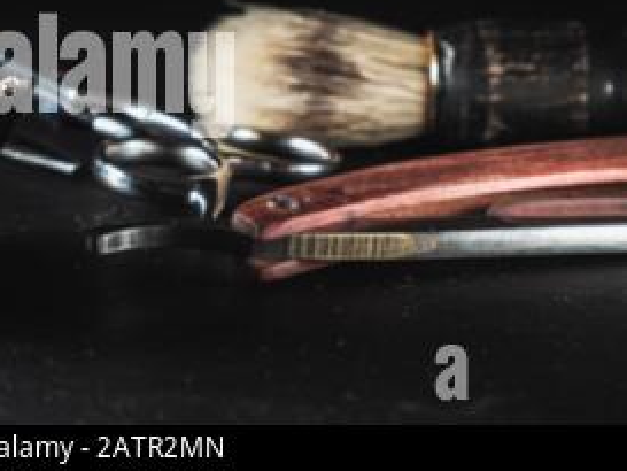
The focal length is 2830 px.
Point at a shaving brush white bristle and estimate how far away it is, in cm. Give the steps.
Pixel: (313, 76)
Edge pixels: (189, 67), (430, 90)
Size in the image = √((430 − 189)² + (90 − 67)²) = 242 px
True size ≈ 4.9 cm
Distance = focal length × true size / size in the image = 2830 × 4.9 / 242 = 57.3 cm
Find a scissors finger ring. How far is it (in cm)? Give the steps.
Pixel: (164, 173)
Edge pixels: (95, 157), (228, 189)
Size in the image = √((228 − 95)² + (189 − 157)²) = 137 px
True size ≈ 2.6 cm
Distance = focal length × true size / size in the image = 2830 × 2.6 / 137 = 53.7 cm
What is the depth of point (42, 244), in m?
0.526
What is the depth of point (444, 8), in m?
0.730
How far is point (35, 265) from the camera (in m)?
0.514
